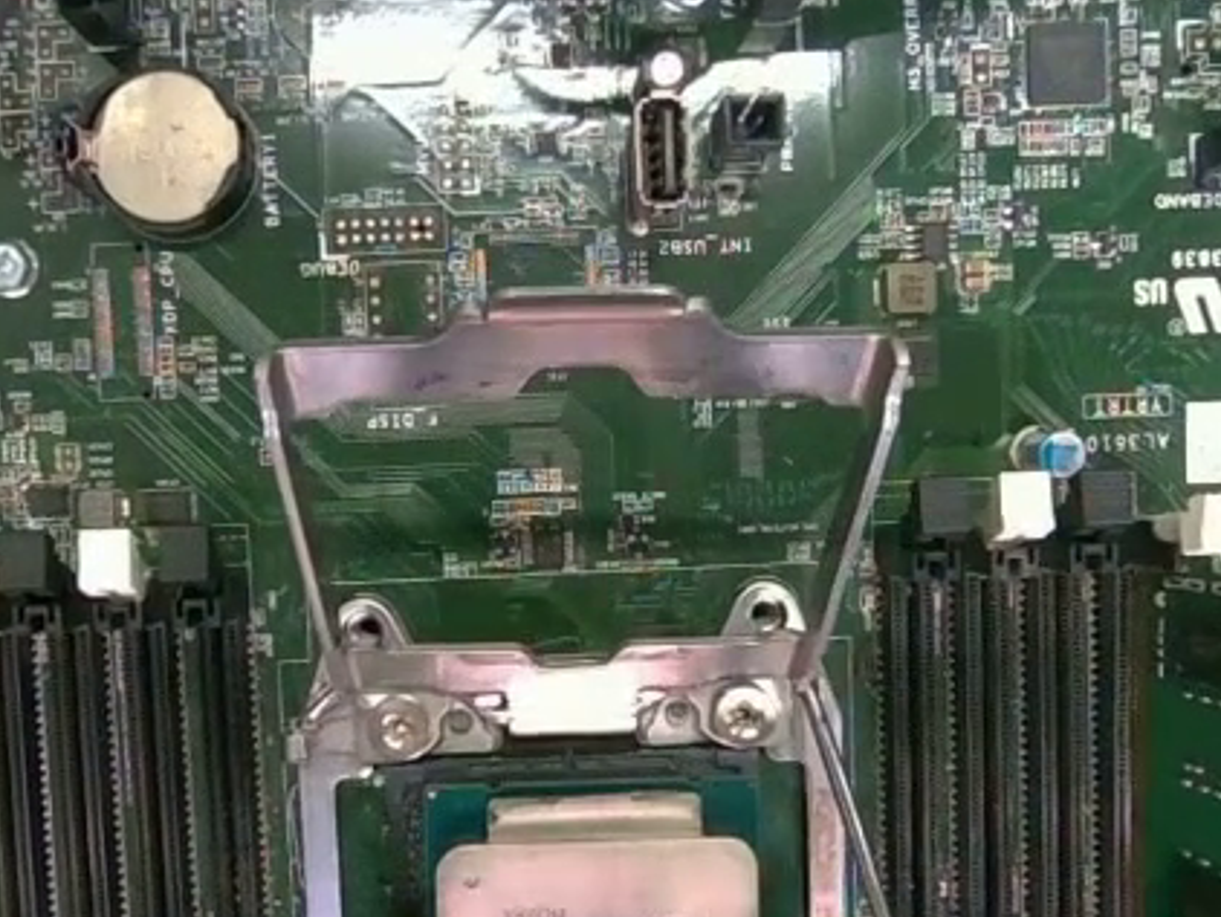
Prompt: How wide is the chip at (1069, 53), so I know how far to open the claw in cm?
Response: 1.1

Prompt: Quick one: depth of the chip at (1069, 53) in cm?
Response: 15.6

